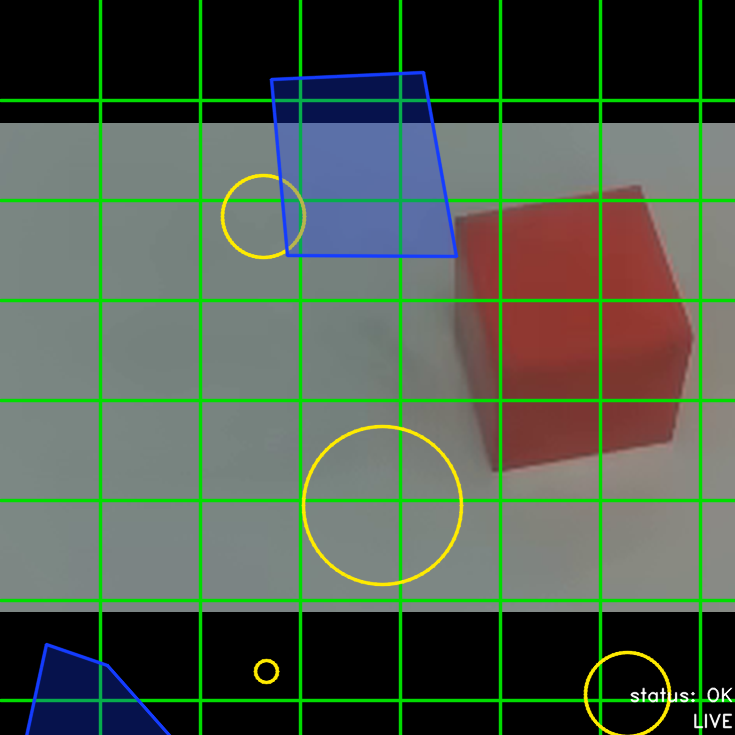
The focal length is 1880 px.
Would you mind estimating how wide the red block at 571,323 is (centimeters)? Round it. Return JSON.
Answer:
{"value_cm": 5}
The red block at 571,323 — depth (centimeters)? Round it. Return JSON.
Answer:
{"value_cm": 36}
